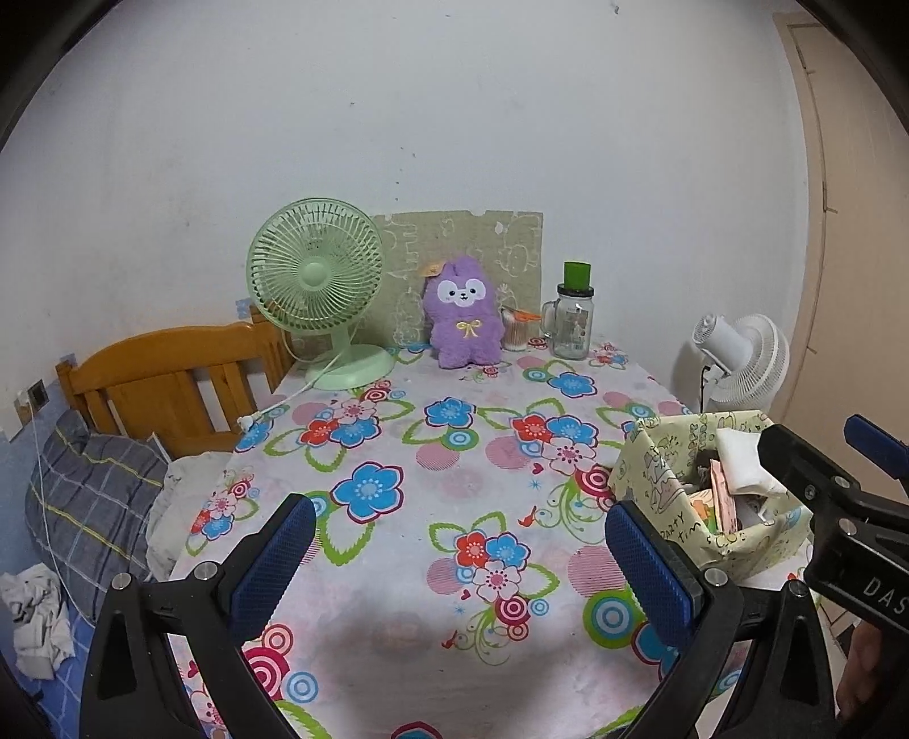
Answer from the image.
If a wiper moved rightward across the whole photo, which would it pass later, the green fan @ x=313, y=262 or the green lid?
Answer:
the green lid
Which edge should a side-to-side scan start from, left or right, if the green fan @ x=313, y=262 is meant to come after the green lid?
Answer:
right
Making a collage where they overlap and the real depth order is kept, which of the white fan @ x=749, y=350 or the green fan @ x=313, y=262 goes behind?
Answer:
the white fan
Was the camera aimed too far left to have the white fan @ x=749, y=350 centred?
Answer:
yes
